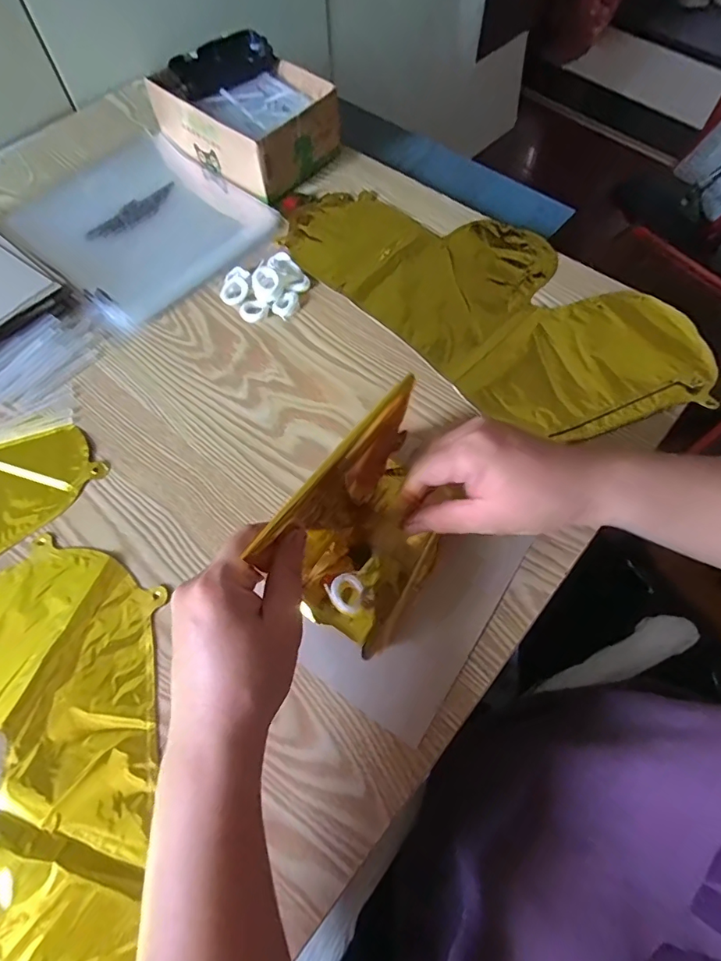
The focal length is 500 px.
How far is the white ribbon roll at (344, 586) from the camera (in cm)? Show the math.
Opposite edges: (333, 579), (360, 610)
Real size ~ 3.0 cm
Apparent size = sqrt((360 - 333)**2 + (610 - 579)**2) = 41 px
Depth = focal length * real size / apparent size = 500 * 3.0 / 41 = 36.6 cm
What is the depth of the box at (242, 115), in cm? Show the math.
Opposite edges: (170, 60), (325, 165)
Real size ~ 21.3 cm
Apparent size = sqrt((325 - 170)**2 + (165 - 60)**2) = 187 px
Depth = focal length * real size / apparent size = 500 * 21.3 / 187 = 57.0 cm
